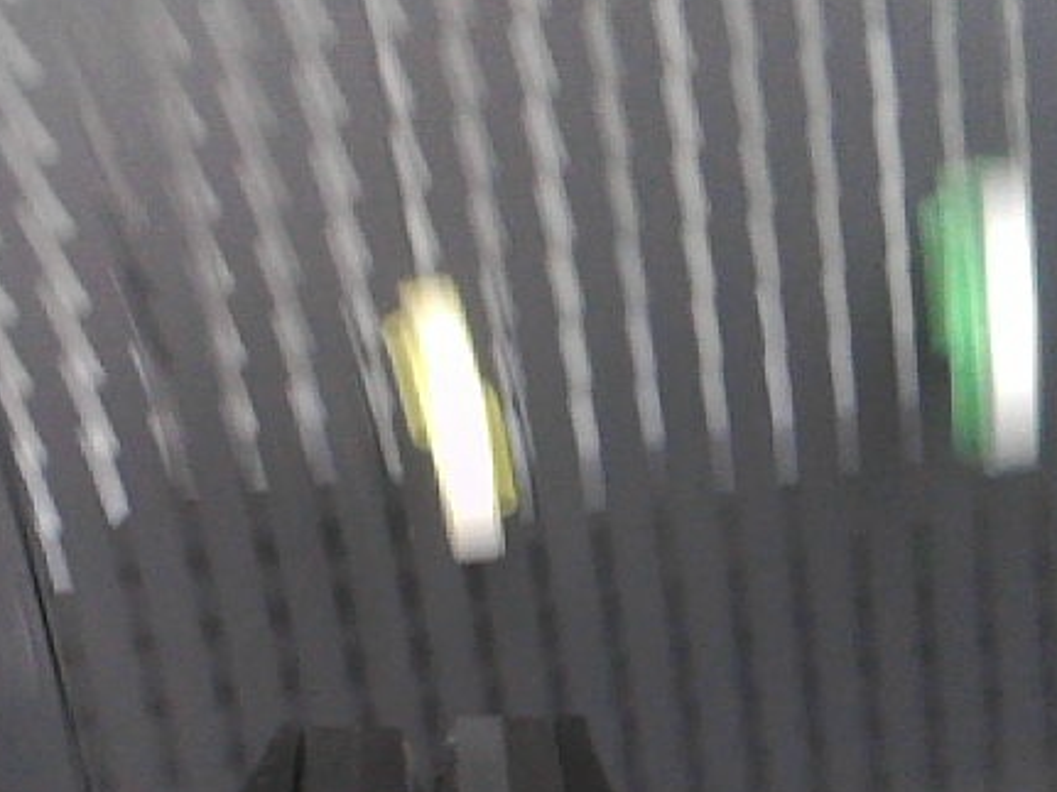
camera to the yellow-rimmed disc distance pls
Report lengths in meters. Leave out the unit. 0.28
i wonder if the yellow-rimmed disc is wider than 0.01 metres yes
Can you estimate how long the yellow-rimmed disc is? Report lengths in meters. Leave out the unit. 0.07
